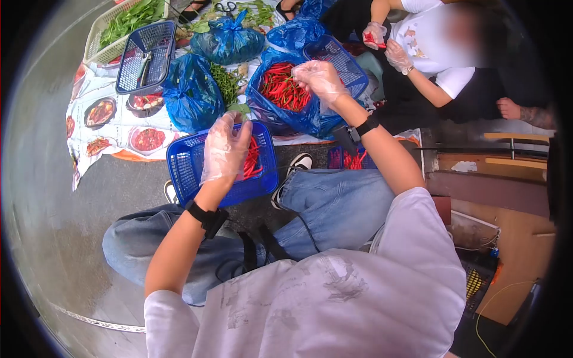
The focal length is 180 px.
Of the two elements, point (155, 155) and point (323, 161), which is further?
point (323, 161)

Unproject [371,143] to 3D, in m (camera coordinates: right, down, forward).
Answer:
(0.180, -0.072, 0.329)

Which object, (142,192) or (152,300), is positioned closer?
(152,300)

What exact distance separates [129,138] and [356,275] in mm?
913

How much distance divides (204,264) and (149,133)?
610 mm

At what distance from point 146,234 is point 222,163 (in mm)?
224

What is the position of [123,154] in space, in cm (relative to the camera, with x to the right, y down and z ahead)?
(-67.9, -10.7, 56.9)

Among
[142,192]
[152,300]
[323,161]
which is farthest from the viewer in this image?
[323,161]

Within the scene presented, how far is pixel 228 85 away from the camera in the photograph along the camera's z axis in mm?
686

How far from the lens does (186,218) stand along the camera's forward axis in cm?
28.7

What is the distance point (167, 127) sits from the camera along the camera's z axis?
0.643m

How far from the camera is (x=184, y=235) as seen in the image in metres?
0.269

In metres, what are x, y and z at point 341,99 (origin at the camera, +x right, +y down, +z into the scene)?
(0.119, -0.156, 0.321)

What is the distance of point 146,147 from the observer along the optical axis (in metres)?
0.625

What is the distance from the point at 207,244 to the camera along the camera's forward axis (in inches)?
15.43

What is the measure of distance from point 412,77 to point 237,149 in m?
0.686

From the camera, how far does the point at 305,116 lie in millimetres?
709

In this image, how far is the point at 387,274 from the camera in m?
0.201

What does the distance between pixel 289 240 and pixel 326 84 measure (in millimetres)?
388

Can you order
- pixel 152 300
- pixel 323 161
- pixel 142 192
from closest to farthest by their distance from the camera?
pixel 152 300, pixel 142 192, pixel 323 161

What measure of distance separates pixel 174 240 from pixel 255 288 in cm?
15.9

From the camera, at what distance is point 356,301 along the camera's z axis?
0.194m
